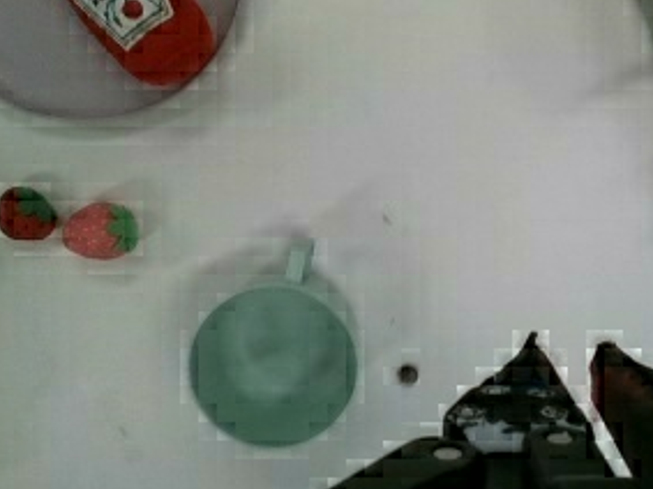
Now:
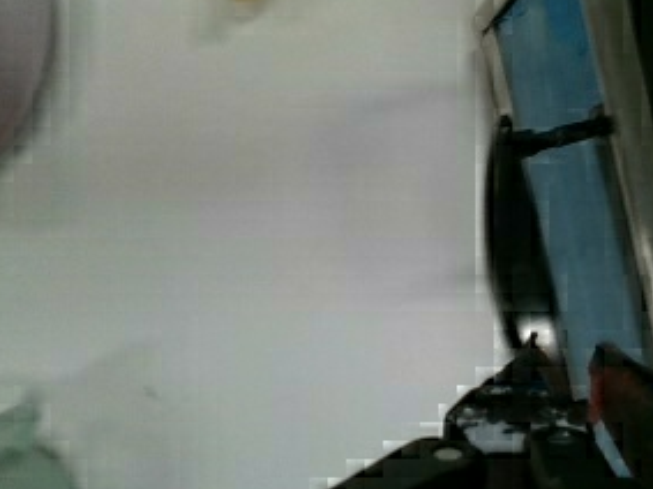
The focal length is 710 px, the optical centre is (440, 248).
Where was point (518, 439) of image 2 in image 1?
on the gripper
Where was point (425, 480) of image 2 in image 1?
on the gripper
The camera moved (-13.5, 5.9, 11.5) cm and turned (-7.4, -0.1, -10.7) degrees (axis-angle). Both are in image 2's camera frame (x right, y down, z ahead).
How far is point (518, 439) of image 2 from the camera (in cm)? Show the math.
Same point in image 1: it moves with the camera, so can't triangulate
Estimated depth ~ 11.9 cm
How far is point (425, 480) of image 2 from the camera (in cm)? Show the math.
Same point in image 1: it moves with the camera, so can't triangulate
Estimated depth ~ 10.7 cm
